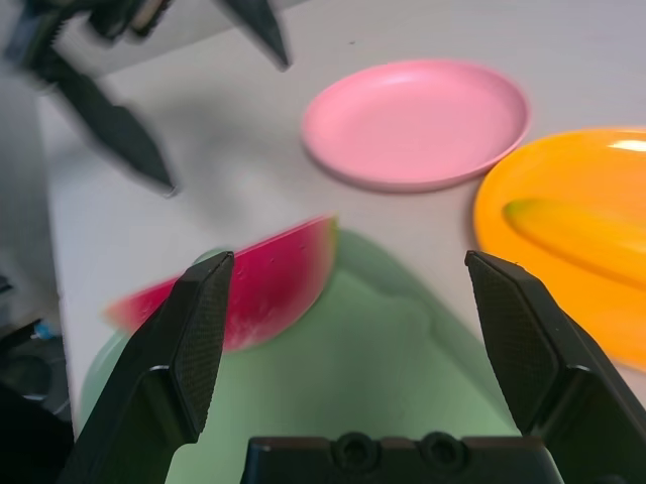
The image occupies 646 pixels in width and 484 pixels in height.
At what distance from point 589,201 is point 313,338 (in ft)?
0.670

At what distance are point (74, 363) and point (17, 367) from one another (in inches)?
42.57

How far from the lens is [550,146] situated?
29.3 cm

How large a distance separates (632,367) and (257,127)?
1.174ft

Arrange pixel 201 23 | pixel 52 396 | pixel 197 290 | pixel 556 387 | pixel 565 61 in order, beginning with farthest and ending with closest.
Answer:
pixel 52 396
pixel 201 23
pixel 565 61
pixel 197 290
pixel 556 387

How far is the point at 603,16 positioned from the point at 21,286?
4.342 ft

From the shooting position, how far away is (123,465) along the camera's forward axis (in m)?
0.067

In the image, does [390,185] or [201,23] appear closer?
[390,185]

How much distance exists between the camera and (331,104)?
0.390 metres

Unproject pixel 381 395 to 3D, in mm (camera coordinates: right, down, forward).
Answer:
(34, 82, 210)

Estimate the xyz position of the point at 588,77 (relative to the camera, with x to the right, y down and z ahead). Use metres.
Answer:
(0.256, -0.155, 0.370)

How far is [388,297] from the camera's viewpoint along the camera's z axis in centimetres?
24.8

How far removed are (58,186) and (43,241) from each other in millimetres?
744

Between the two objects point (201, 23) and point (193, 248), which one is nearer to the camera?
point (193, 248)

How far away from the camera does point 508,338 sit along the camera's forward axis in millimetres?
99

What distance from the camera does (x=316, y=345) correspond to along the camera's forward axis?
0.235 m

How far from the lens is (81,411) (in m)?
0.231

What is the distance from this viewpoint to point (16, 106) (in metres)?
0.785

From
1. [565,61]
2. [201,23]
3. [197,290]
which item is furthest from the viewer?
[201,23]

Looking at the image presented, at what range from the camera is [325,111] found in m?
0.385

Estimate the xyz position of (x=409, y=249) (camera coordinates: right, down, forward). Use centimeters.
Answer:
(6.3, 0.5, 27.2)

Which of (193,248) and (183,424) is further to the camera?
(193,248)
